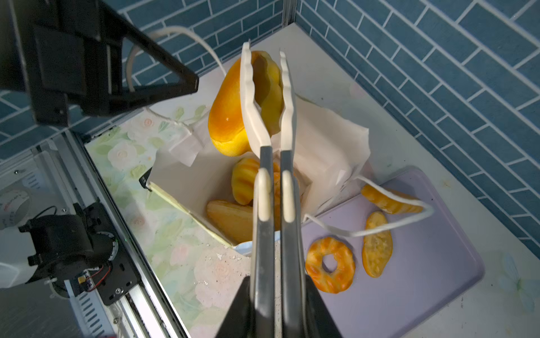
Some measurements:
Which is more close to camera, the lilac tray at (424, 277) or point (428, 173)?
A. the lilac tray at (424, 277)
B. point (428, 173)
A.
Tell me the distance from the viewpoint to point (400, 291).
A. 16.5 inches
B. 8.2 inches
A.
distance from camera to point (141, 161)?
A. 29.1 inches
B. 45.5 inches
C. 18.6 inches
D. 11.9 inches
C.
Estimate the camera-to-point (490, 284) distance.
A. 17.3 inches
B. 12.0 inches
A.
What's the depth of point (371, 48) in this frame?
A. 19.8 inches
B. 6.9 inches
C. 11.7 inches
A.
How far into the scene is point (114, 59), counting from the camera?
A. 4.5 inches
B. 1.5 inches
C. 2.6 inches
A.
